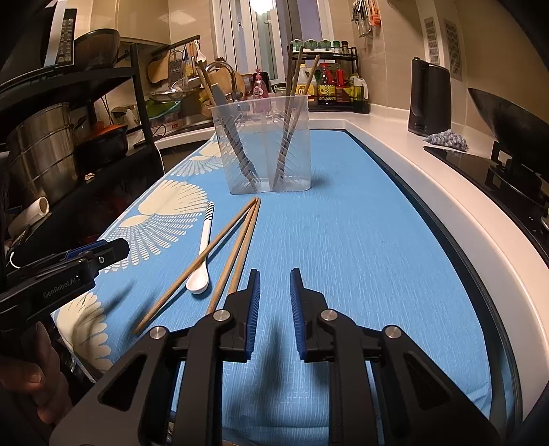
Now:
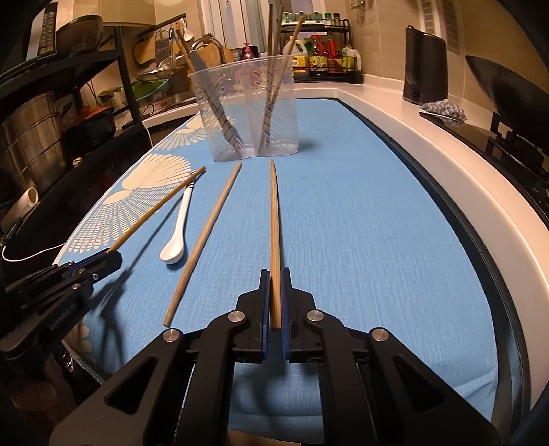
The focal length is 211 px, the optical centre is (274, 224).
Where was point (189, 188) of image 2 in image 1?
[208, 219]
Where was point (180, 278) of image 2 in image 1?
[207, 308]
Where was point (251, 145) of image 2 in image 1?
[266, 180]
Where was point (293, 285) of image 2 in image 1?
hidden
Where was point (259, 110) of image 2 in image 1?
[275, 148]
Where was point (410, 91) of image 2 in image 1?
[415, 123]
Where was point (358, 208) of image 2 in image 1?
[366, 246]
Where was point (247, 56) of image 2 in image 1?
[258, 82]
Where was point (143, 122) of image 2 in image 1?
[155, 143]
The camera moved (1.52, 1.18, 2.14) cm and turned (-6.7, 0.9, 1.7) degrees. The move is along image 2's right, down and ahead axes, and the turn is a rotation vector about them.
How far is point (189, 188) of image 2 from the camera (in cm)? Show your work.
Match in image 1: (208, 219)
Lens distortion: too large to triangulate
Estimated depth ≈ 25.8 cm
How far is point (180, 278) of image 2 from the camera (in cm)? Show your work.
Match in image 1: (207, 308)
Lens distortion: too large to triangulate
Estimated depth ≈ 15.6 cm
